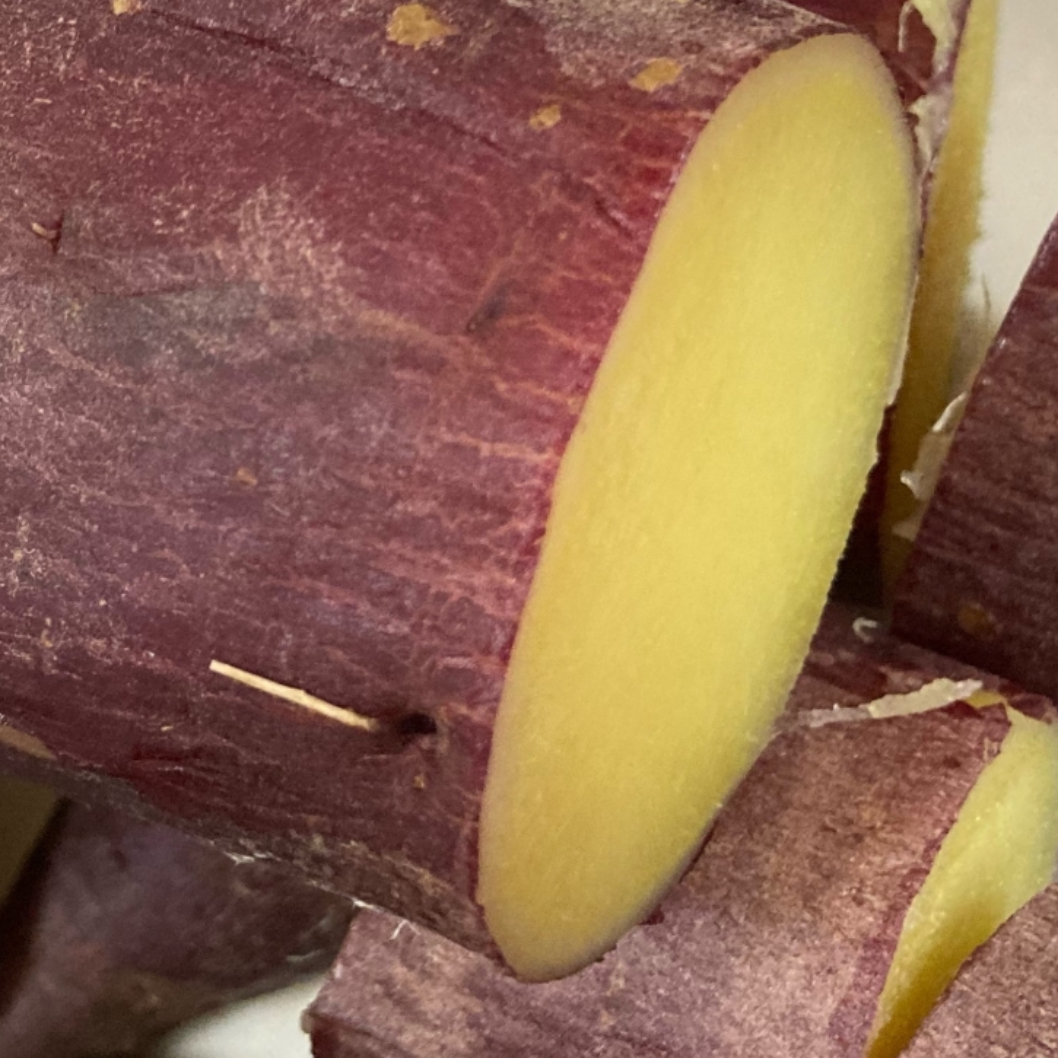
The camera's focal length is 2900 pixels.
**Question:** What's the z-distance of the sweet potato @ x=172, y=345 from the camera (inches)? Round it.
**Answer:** 6 in.

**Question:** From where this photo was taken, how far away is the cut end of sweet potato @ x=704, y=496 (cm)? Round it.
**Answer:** 16 cm.

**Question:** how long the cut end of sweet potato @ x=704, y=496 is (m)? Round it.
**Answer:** 0.06 m.

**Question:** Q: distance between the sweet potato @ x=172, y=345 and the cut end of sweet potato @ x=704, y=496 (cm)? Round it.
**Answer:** 3 cm.

